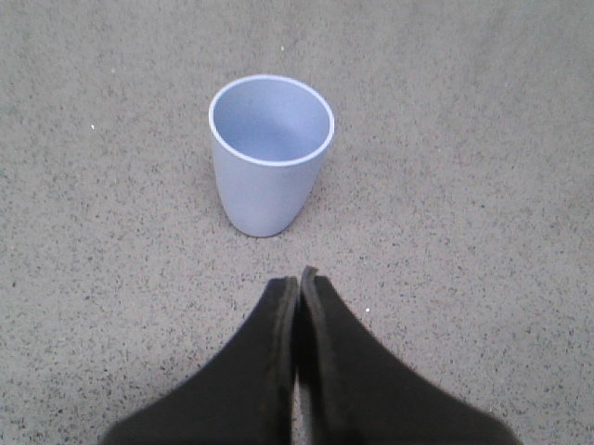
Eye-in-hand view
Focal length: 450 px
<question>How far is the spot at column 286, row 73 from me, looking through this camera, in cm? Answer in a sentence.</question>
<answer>From where the picture was taken, the spot at column 286, row 73 is about 46.9 centimetres away.</answer>
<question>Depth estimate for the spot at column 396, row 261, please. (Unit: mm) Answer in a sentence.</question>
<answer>In this image, the depth of the spot at column 396, row 261 is roughly 357 millimetres.</answer>
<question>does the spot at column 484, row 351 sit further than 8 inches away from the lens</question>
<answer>Yes.</answer>
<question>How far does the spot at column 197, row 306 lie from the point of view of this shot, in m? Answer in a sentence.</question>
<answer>The depth of the spot at column 197, row 306 is 0.312 metres.</answer>
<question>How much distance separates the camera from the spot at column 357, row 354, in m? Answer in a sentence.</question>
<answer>Seen from the camera, the spot at column 357, row 354 lies at a depth of 0.080 metres.</answer>
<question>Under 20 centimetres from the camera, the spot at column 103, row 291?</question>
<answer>No.</answer>
